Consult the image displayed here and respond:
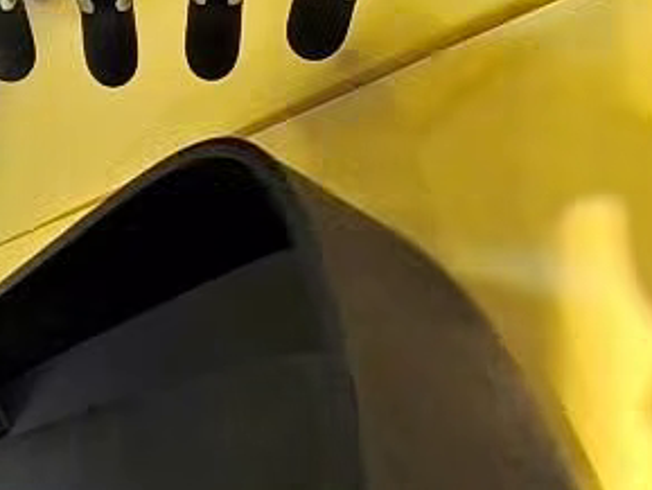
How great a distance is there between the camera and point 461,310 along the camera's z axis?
0.123 meters

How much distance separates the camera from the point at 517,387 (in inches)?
4.82

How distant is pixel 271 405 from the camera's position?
16.4cm

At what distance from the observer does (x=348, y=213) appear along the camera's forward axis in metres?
0.122

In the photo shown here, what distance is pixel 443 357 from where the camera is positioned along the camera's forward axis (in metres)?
0.110

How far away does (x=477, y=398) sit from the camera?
0.109m

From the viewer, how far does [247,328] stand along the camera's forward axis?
178 mm

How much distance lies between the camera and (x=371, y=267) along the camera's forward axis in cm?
11.3

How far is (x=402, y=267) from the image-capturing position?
119 mm
